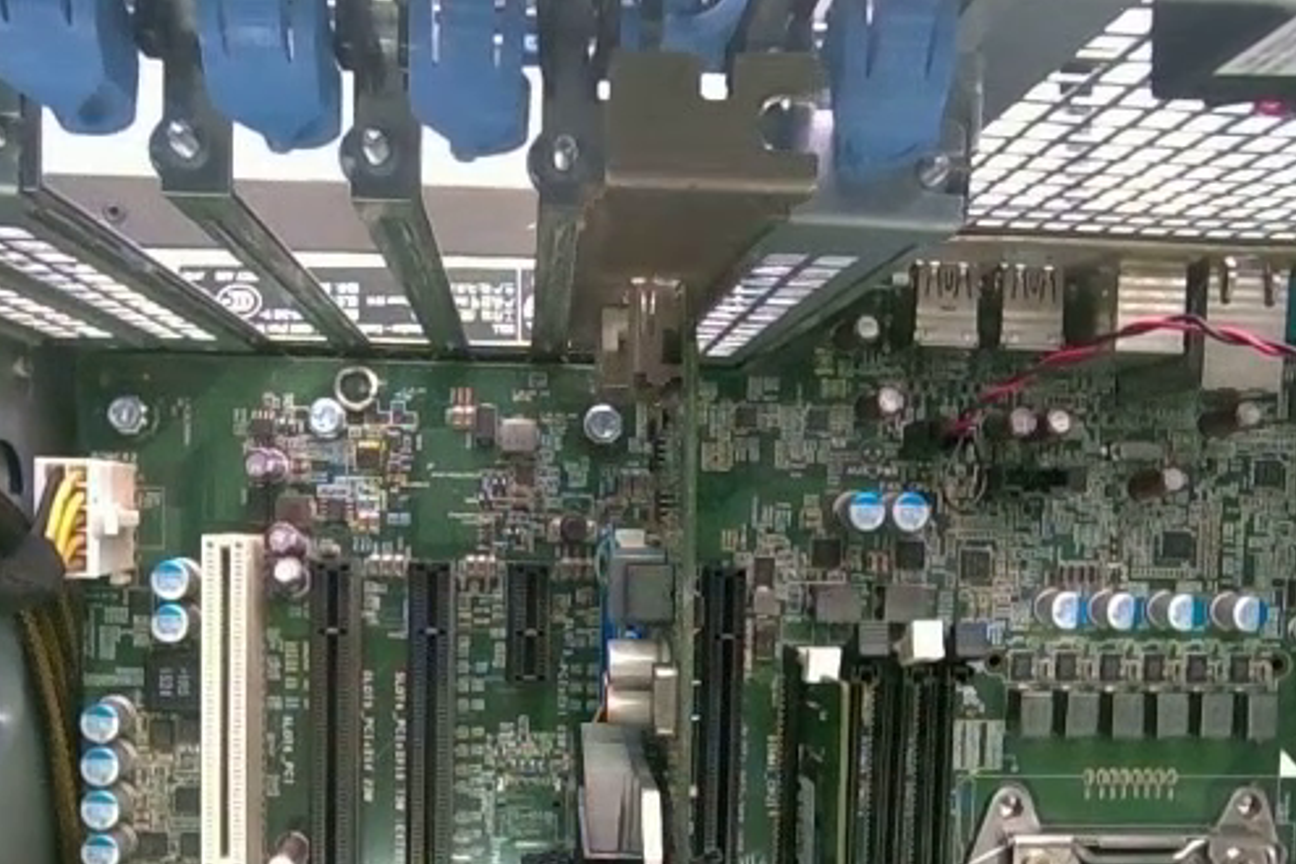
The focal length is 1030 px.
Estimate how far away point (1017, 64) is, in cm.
11.7
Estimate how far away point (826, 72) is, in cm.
10.2
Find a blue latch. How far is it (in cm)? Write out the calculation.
Position in the image: (265, 45)
Edges: (204, 60), (332, 43)
Span in the image = sqrt((332 - 204)^2 + (60 - 43)^2) = 129 px
Physical span ≈ 1.2 cm
Distance = focal length * physical span / span in the image = 1030 * 1.2 / 129 = 9.6 cm
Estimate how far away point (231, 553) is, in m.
0.207
